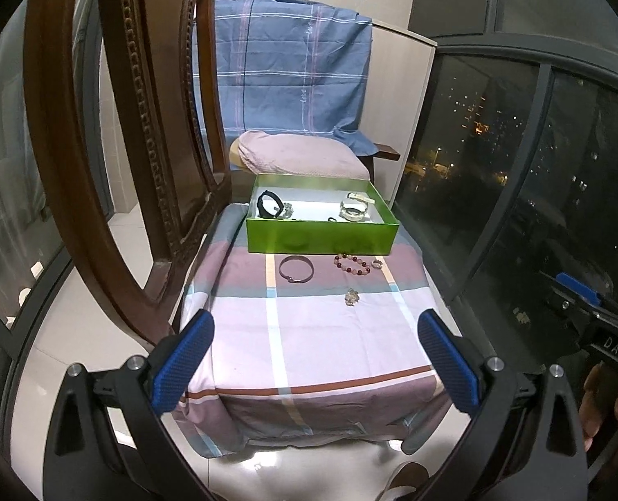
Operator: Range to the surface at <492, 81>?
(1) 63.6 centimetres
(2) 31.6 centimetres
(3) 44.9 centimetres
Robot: 1
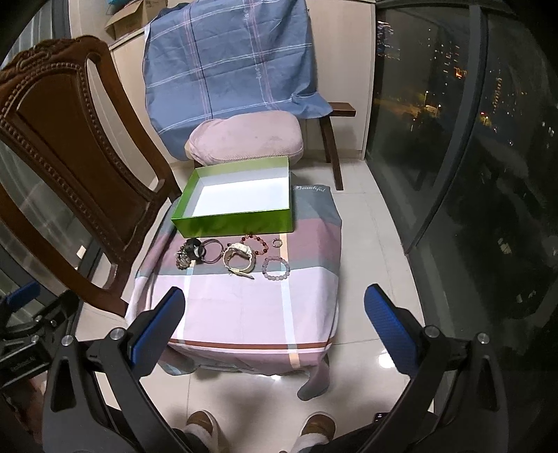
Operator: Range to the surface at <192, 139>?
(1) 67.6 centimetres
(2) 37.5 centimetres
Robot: 1
